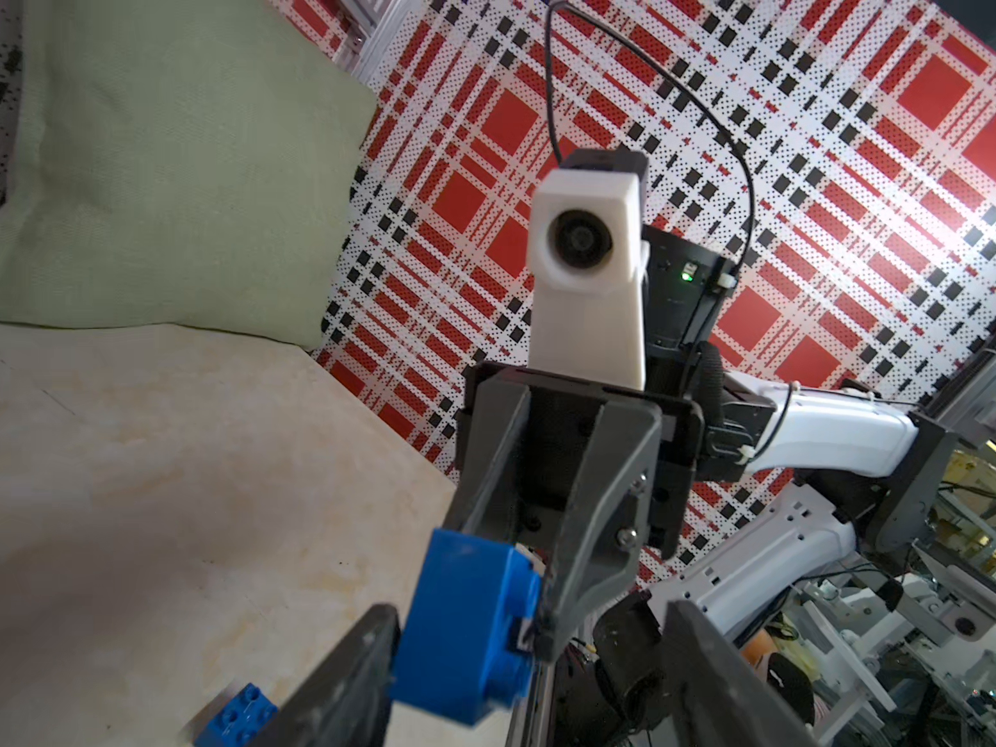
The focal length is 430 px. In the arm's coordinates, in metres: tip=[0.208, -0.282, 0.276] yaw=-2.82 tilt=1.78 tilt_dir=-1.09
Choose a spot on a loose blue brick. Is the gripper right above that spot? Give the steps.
Loose blue brick: pixel (234, 722)
Going straight down, the gripper lands at: (527, 627)
Error right in the image ≈ -0.043 m
Error up in the image ≈ 0.125 m (as if seen from straight overhead; perspective puts the point's pixel below the landing spot)
Image right, in the arm's axes = (cos(yaw), sin(yaw)) = (cos(-2.82), sin(-2.82)) = (-0.949, -0.316)
Image up, in the arm's axes = (-sin(yaw), cos(yaw)) = (0.316, -0.949)
Move = error right × image right + error up × image up = -0.043 × (-0.949, -0.316) + 0.125 × (0.316, -0.949) = (0.080, -0.105) m
New position = tip + move = (0.208, -0.282) + (0.080, -0.105) = (0.288, -0.387) m
Distance to move = √(0.080² + (-0.105)²) = 0.132 m
Lined up (within 0.02 m)? 0.132 ≥ 0.02, so no
